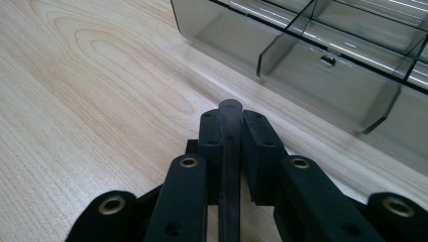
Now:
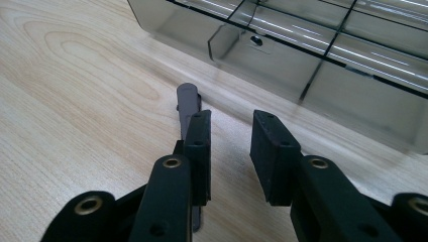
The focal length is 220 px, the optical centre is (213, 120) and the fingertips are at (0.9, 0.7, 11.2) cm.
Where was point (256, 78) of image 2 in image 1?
[308, 101]
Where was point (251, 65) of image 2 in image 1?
[300, 85]
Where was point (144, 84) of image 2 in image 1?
[178, 94]
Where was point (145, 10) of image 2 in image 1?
[189, 14]
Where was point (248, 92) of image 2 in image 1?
[296, 116]
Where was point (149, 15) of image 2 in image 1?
[191, 19]
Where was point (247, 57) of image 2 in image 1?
[295, 76]
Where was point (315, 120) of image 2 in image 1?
[377, 158]
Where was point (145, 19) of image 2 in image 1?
[186, 23]
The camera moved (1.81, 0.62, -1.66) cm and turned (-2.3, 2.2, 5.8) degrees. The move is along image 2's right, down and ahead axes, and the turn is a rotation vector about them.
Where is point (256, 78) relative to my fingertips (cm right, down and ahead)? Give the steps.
Same point in image 1: (308, 101)
Lens distortion: small
Corrected for the turn = (308, 101) rotated by (2.3, -2.2, -5.8) degrees = (296, 83)
Disparity in x = 296 - 256 = 40 px
Pixels from centre = 296 - 213 = 83 px
Depth = (focal length × move right - pixels from centre × move ahead) / disparity = (220 × 1.81 - 83 × (-1.66)) / 40 = (398.2 - (-137.78)) / 40 = 535.98 / 40 = 13.4 cm
Right of the camera = (x - centre x) × depth / focal length = (256 - 213) × 13.4 / 220 = 2.6 cm
Down from the camera = (y - centre y) × depth / focal length = (78 - 120) × 13.4 / 220 = -2.6 cm
From the fingertips = (right, down, depth) - fingertips = (2.6, -2.6, 13.4) - (0.9, 0.7, 11.2) = (1.7, -3.3, 2.2) cm
Between the fingers? no
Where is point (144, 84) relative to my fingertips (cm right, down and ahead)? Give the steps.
Same point in image 1: (178, 94)
Lens distortion: small
Corrected for the turn = (178, 94) rotated by (2.3, -2.2, -5.8) degrees = (166, 89)
Disparity in x = 166 - 144 = 22 px
Pixels from centre = 166 - 213 = -47 px
Depth = (focal length × move right - pixels from centre × move ahead) / disparity = (220 × 1.81 - (-47) × (-1.66)) / 22 = (398.2 - 78.02) / 22 = 320.18 / 22 = 14.6 cm
Right of the camera = (x - centre x) × depth / focal length = (144 - 213) × 14.6 / 220 = -4.6 cm
Down from the camera = (y - centre y) × depth / focal length = (84 - 120) × 14.6 / 220 = -2.4 cm
From the fingertips = (right, down, depth) - fingertips = (-4.6, -2.4, 14.6) - (0.9, 0.7, 11.2) = (-5.5, -3.1, 3.4) cm
Between the fingers? no
